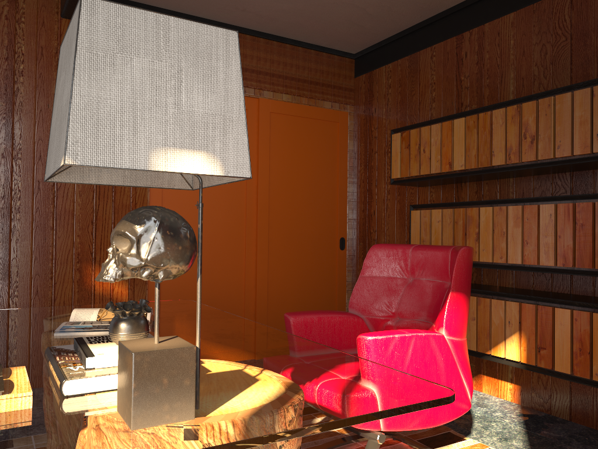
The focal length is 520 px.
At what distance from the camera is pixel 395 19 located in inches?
149

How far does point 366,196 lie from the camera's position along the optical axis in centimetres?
437

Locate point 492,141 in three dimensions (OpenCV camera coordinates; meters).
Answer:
(1.09, -0.46, 2.91)

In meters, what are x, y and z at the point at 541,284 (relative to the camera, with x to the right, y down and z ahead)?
(1.39, 0.34, 2.98)

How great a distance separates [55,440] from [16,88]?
115 inches

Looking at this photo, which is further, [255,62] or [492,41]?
[255,62]

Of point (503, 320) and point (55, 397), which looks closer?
point (55, 397)

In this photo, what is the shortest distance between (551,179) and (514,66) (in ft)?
2.47

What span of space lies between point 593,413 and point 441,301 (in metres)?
1.28

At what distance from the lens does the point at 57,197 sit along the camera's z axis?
3312 millimetres

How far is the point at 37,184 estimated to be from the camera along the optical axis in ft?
10.7

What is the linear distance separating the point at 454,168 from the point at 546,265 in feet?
2.70

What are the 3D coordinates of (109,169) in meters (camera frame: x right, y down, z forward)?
(-0.41, -0.12, 1.11)

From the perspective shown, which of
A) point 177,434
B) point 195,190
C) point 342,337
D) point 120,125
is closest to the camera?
point 120,125

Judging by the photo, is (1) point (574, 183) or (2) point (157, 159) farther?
(1) point (574, 183)

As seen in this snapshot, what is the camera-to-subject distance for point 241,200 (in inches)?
159

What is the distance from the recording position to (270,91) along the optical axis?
4.13 metres

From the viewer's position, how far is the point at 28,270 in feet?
10.6

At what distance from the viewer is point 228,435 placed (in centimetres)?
92

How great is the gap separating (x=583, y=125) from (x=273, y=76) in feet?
7.84

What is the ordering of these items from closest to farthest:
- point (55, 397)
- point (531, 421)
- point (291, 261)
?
point (55, 397) → point (531, 421) → point (291, 261)

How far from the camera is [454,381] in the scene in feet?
6.28

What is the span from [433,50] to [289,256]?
6.26ft
